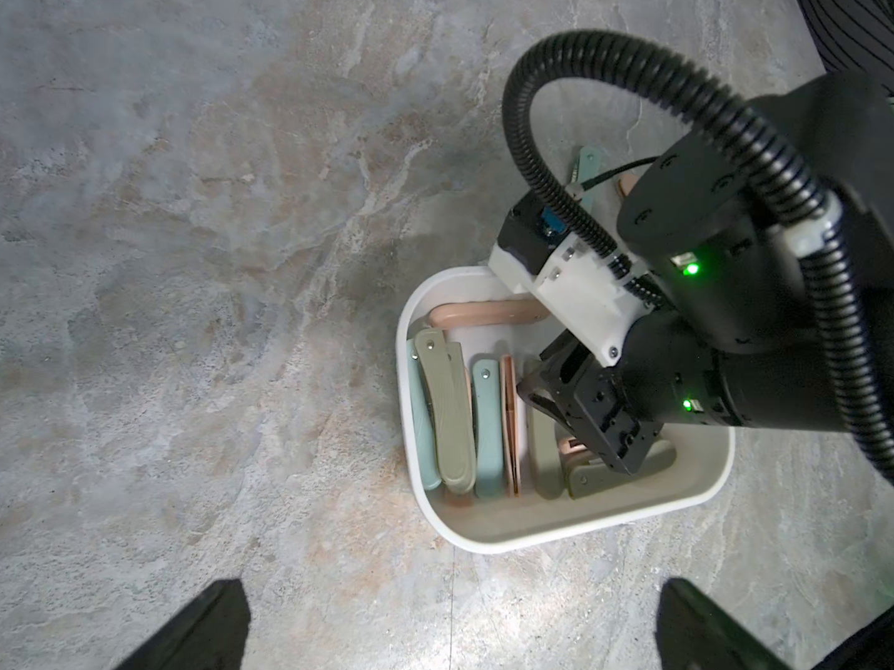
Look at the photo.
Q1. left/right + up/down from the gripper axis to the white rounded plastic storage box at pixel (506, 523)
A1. 39 mm to the right, then 125 mm down

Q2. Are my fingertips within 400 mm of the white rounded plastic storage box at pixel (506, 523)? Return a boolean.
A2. True

